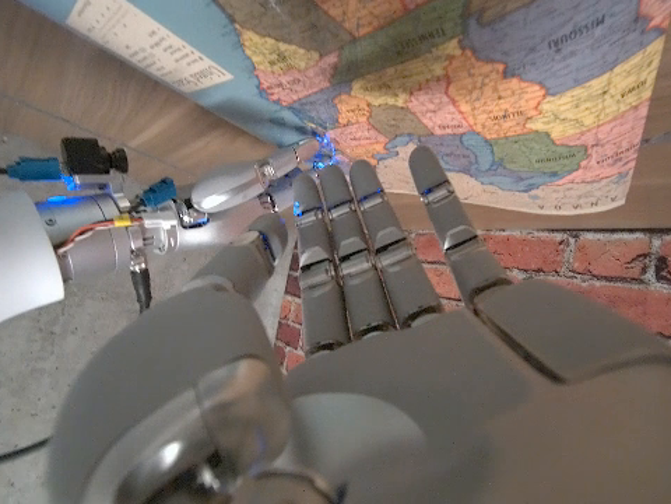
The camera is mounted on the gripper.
How far is the spot at pixel (123, 213) from me, looking through this camera? A rough figure will do. Answer in a sentence.
Answer:
In this image, the depth of the spot at pixel (123, 213) is roughly 0.24 m.
Please tell me the depth of the spot at pixel (204, 234) as seen from the camera. A rough figure will do. Answer in a sentence.
Answer:
As far as I can tell, the spot at pixel (204, 234) is 0.28 m from the camera.
how far apart the spot at pixel (499, 251) and the spot at pixel (95, 252)
A rough figure will do. Answer in a sentence.
Answer:
The vector from the spot at pixel (499, 251) to the spot at pixel (95, 252) has a length of 0.61 m.
Does the spot at pixel (115, 296) lie farther from the camera than the spot at pixel (95, 252)?
Answer:
yes
whether the spot at pixel (499, 251) is farther from the viewer than the spot at pixel (115, 283)
Answer:
no
What distance is the spot at pixel (97, 154) from the camera at? A rough figure will do. Answer in a sentence.
Answer:
The spot at pixel (97, 154) is at a depth of 0.24 m.
